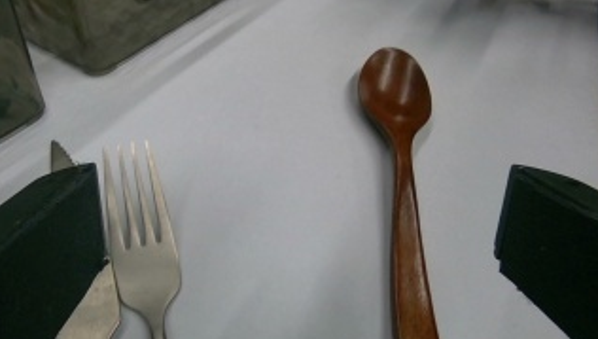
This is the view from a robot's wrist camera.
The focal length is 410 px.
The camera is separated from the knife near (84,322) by 13 centimetres.
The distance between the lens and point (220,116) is 22 centimetres.
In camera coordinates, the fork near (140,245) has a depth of 16 centimetres.
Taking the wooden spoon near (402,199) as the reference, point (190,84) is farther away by 4 centimetres.
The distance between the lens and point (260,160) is 20 centimetres.
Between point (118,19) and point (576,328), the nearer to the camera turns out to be point (576,328).
